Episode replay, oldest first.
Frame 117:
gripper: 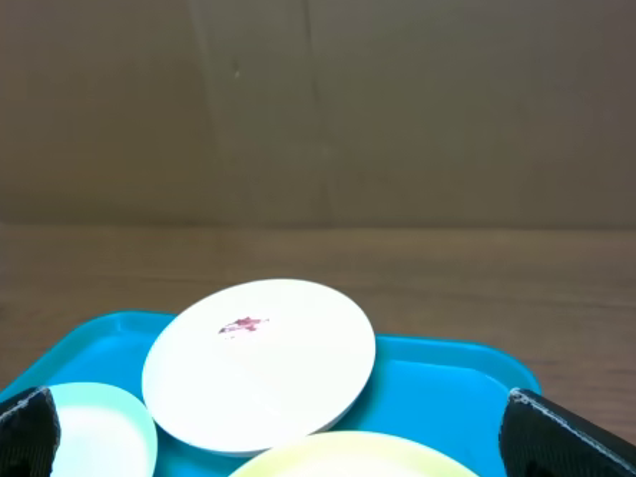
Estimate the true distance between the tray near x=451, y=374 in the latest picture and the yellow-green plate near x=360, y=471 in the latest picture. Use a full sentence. The 3D distance between the tray near x=451, y=374 in the latest picture and the yellow-green plate near x=360, y=471 in the latest picture comes to 12.1 cm.
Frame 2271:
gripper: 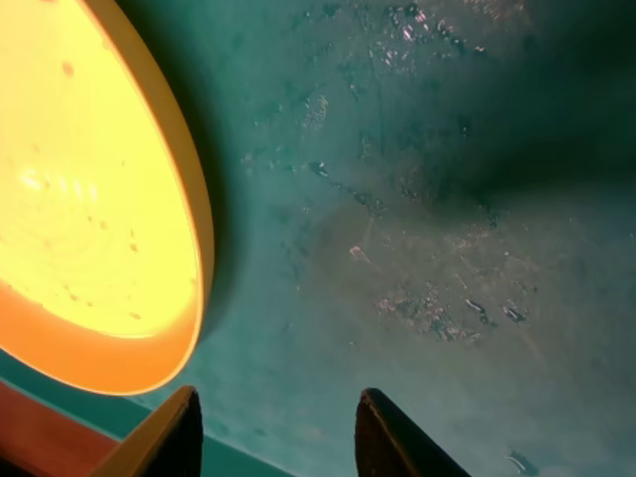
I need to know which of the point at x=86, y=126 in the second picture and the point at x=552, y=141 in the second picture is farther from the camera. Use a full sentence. Seen from the camera, of the point at x=86, y=126 in the second picture and the point at x=552, y=141 in the second picture the further one is the point at x=86, y=126 in the second picture.
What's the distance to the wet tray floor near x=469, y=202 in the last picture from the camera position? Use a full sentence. The distance between the lens and the wet tray floor near x=469, y=202 in the last picture is 11.2 cm.
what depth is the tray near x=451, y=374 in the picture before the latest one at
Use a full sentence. The distance between the lens and the tray near x=451, y=374 in the picture before the latest one is 36.7 cm.
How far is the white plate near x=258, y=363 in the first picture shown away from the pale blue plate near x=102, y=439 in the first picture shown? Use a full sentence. A straight line from the white plate near x=258, y=363 in the first picture shown to the pale blue plate near x=102, y=439 in the first picture shown would be 13.3 cm long.
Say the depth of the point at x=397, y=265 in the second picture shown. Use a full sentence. The photo places the point at x=397, y=265 in the second picture shown at a depth of 12.8 cm.
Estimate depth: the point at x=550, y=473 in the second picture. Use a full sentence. The estimated depth of the point at x=550, y=473 in the second picture from the camera is 14.6 cm.
